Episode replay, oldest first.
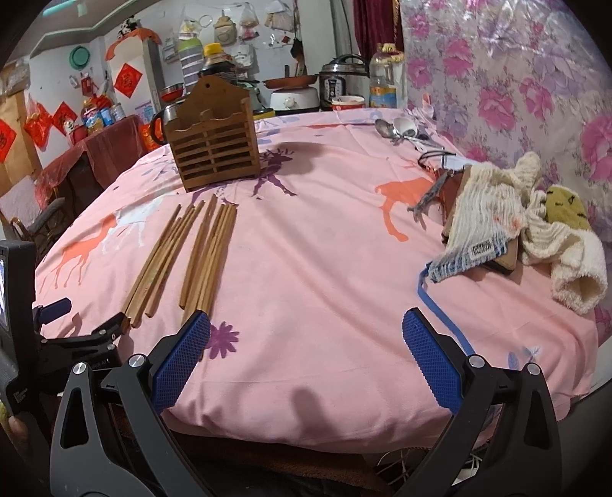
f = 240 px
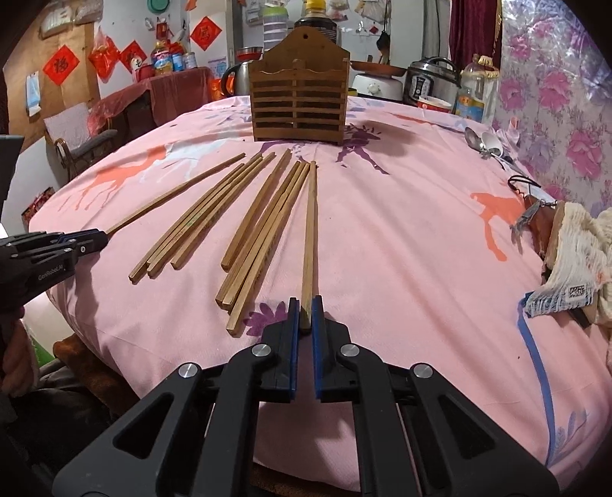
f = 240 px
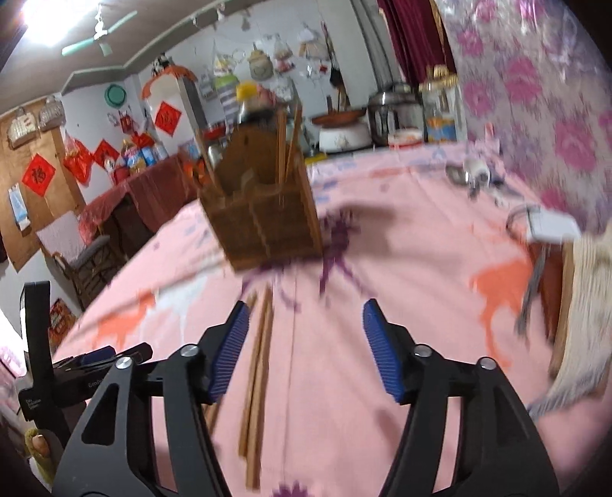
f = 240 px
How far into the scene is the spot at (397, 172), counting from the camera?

I'd estimate 52.2 centimetres.

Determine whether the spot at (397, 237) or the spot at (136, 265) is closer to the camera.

The spot at (397, 237) is closer.

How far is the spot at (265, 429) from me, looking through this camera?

About 14.5 centimetres from the camera.

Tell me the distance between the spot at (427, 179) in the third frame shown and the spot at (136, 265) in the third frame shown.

Somewhere around 73.1 centimetres.

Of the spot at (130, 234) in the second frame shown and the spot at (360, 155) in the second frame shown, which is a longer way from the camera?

The spot at (360, 155) in the second frame shown is deeper.

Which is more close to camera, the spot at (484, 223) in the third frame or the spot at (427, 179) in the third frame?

The spot at (484, 223) in the third frame, by the look of it.

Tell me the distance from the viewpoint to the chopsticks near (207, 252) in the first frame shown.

Approximately 24.4 centimetres.

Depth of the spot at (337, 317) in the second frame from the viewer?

12.3 centimetres, roughly.

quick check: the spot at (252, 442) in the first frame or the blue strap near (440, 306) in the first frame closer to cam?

The spot at (252, 442) in the first frame sits closer.

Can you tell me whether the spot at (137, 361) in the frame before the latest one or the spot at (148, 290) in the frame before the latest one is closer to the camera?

The spot at (137, 361) in the frame before the latest one is nearer.

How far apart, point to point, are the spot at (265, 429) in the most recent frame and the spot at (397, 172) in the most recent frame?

Estimated: 55.9 centimetres.

